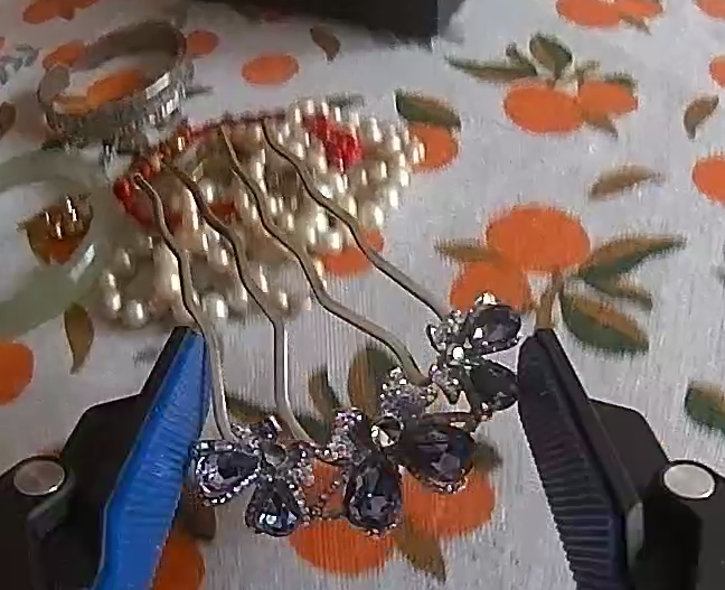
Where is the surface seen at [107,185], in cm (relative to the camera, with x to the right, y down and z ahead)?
(-8.2, -3.3, 21.0)

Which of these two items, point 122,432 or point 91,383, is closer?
point 122,432

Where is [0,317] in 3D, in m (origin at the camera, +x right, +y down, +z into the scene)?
(-0.105, 0.010, 0.182)

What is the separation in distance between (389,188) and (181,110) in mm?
88

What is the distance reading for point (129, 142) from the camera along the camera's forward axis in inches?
8.73

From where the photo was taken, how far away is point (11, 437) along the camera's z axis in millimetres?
159

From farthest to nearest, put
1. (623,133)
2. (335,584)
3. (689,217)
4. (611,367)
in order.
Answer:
(623,133), (689,217), (611,367), (335,584)

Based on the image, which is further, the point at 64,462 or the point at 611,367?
the point at 611,367

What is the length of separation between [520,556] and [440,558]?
16mm

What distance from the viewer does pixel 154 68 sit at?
0.809 feet

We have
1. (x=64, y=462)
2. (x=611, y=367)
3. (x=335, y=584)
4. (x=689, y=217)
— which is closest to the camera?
(x=64, y=462)

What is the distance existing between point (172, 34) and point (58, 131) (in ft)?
0.19

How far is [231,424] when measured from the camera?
0.517 ft

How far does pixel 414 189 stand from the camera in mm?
196

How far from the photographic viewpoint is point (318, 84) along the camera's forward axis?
0.23 metres

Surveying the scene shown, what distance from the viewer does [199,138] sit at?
8.02 inches

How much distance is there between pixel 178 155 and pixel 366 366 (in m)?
0.09

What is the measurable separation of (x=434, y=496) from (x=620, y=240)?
0.280 ft

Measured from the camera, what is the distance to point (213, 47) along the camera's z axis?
0.25 meters

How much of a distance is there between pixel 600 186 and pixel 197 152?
0.12 m

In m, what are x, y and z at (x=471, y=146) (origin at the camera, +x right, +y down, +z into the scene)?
(0.033, -0.045, 0.204)

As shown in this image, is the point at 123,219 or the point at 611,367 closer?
the point at 611,367

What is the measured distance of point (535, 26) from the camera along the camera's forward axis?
0.24 metres
